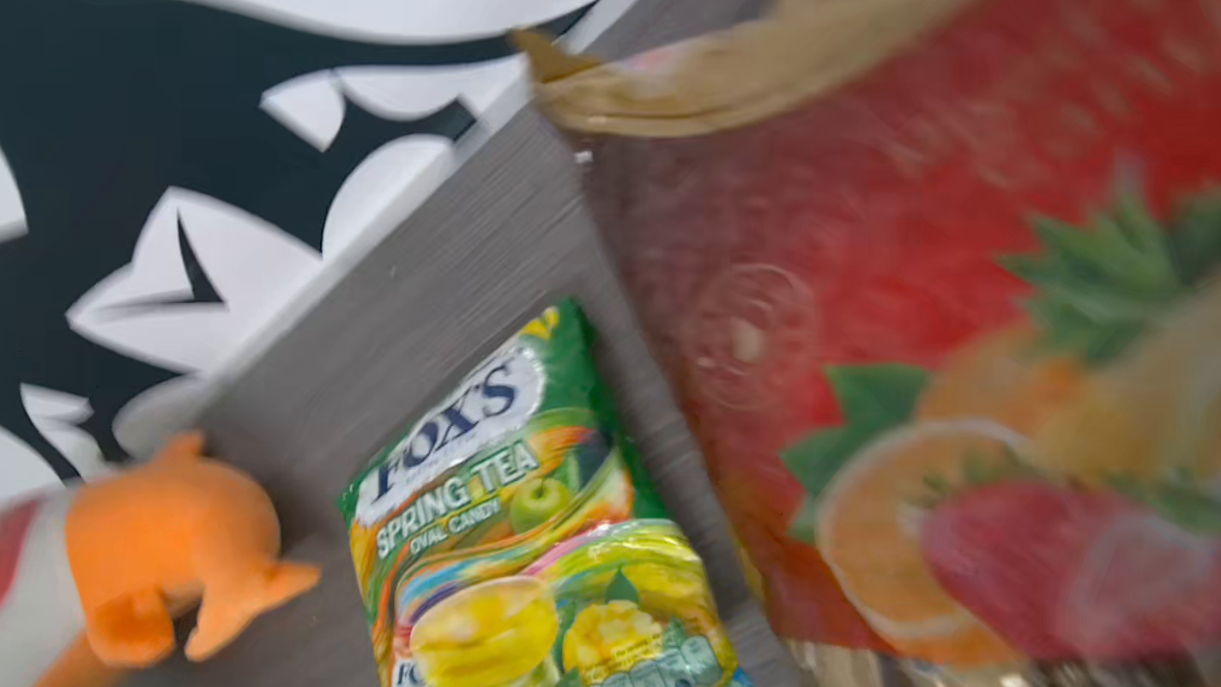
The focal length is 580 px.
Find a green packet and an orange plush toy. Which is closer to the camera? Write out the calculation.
Green packet: pixel (534, 589), depth: about 19.5 cm
Orange plush toy: pixel (54, 589), depth: about 25.3 cm
Comparison: 19.5 < 25.3
Closer to the camera: green packet
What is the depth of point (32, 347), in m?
0.305
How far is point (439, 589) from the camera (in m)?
0.208
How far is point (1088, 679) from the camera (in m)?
0.103
